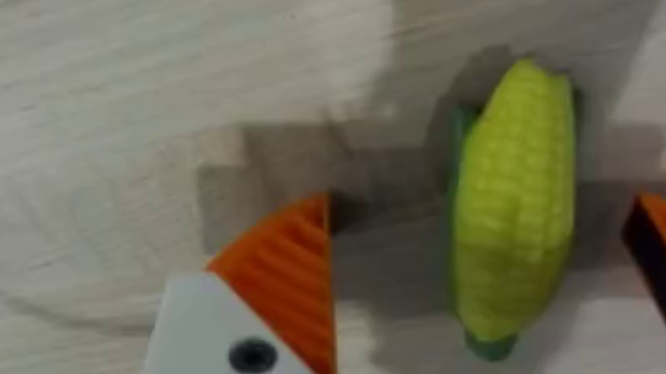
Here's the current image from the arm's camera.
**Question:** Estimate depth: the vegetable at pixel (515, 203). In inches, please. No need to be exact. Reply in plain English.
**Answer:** In camera coordinates, the vegetable at pixel (515, 203) has a depth of 7 in.

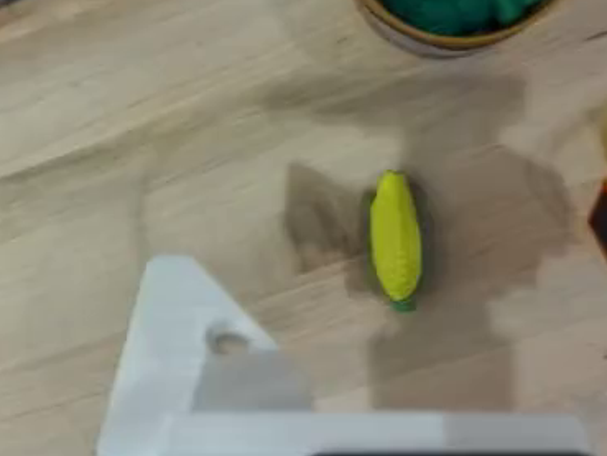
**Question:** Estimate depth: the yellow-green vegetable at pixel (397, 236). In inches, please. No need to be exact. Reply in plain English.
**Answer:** In camera coordinates, the yellow-green vegetable at pixel (397, 236) has a depth of 16 in.

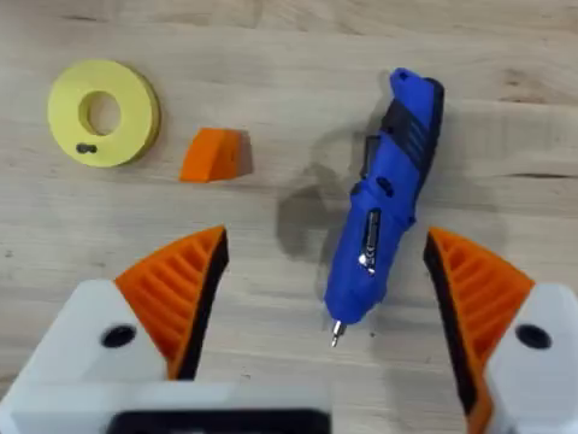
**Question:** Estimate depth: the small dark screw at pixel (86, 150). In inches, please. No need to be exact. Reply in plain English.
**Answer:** In camera coordinates, the small dark screw at pixel (86, 150) has a depth of 15 in.

